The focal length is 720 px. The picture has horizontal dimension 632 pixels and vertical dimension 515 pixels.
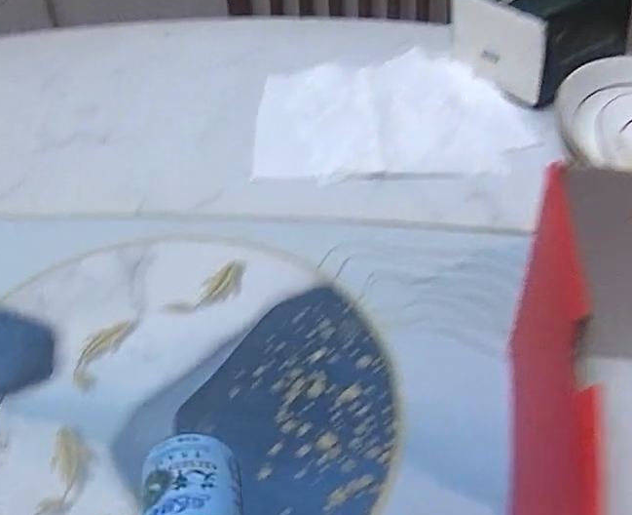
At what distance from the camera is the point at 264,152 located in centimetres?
49.3

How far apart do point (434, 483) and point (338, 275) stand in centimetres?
13.8

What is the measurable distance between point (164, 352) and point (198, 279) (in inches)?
2.19

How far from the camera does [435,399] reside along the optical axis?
336 mm

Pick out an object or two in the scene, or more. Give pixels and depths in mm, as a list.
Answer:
- red box [553,413]: 239 mm

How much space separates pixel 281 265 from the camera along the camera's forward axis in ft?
1.343

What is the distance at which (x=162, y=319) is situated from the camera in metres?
0.381

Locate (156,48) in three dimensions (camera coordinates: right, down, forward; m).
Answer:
(-0.140, -0.196, 0.642)

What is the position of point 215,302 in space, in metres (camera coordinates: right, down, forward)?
(-0.054, 0.024, 0.388)

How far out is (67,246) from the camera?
43.2cm

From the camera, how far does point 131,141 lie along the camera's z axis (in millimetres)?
519

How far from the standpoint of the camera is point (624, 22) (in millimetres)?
559

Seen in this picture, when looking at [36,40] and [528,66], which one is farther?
[36,40]

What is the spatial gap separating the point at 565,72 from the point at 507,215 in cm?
16.6

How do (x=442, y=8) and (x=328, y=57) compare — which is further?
(x=442, y=8)

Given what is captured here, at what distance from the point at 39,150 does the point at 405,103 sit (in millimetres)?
276

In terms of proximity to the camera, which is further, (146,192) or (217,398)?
(146,192)

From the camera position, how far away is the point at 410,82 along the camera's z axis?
551mm
